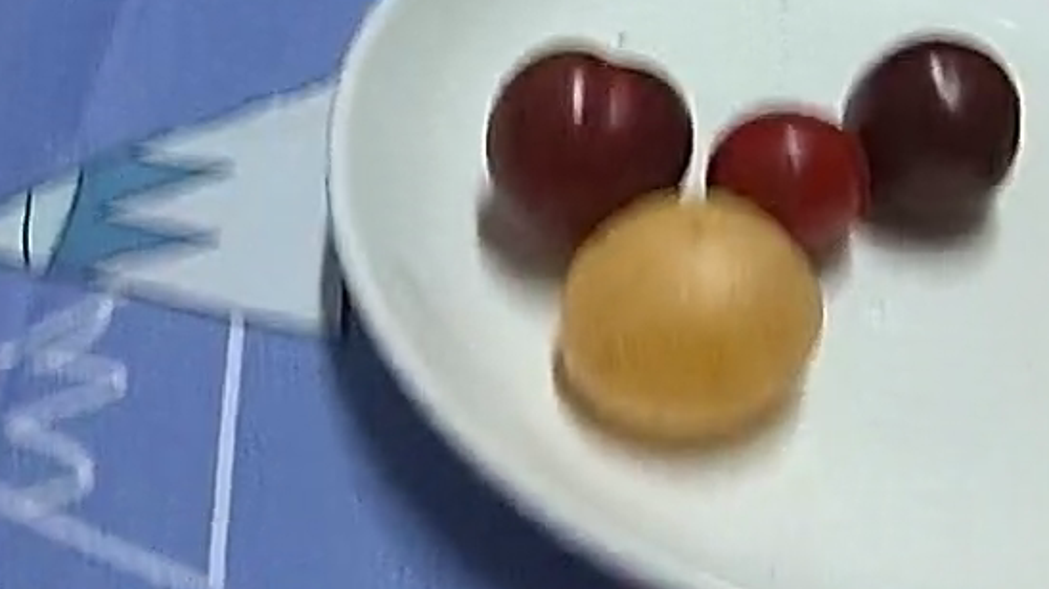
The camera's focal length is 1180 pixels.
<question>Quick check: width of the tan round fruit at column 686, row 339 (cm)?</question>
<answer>Approx. 4.6 cm.</answer>
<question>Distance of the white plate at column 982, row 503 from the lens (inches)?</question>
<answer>Approx. 8.2 in.</answer>
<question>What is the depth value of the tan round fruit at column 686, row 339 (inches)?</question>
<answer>Approx. 7.7 in.</answer>
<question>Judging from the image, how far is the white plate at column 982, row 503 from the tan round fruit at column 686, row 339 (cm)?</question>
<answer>Approx. 6.3 cm.</answer>
